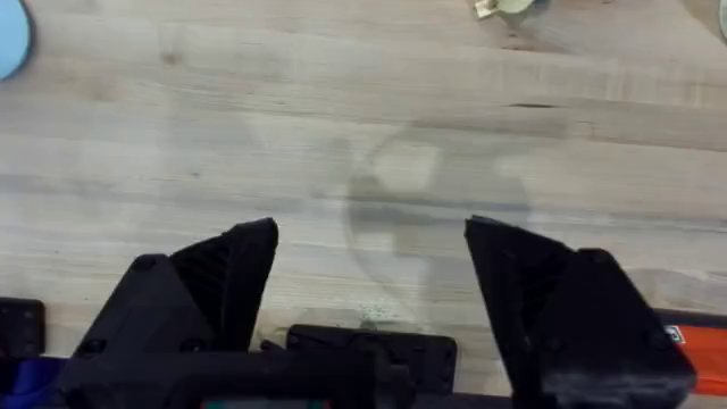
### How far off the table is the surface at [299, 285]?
Roughly 0 millimetres.

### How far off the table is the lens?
Roughly 474 millimetres.

